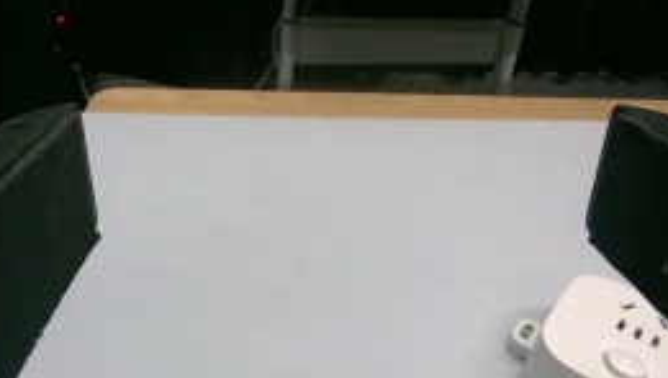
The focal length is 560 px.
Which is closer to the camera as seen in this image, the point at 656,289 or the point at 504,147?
the point at 656,289

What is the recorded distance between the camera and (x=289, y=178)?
1.206 feet

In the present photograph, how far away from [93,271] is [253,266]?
0.079 metres

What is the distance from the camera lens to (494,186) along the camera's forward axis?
38.7 centimetres

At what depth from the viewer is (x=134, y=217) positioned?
31.2cm

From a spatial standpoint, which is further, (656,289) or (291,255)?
(291,255)

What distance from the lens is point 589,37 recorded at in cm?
269.5

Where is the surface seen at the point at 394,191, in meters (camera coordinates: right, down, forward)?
(0.039, 0.001, 0.367)

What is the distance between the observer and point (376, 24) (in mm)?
1824

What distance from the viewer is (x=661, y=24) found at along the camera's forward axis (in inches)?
106.95

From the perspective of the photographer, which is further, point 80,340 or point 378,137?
point 378,137

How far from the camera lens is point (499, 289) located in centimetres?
29.6

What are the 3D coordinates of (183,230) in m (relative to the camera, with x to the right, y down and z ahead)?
(-0.084, 0.023, 0.307)

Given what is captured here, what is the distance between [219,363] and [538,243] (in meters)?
0.200

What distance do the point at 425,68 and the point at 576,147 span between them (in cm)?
196.6

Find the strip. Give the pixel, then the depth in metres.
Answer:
(643,374), 0.215 metres

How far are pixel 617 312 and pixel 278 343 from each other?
144 mm

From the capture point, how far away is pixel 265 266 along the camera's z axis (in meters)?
0.290
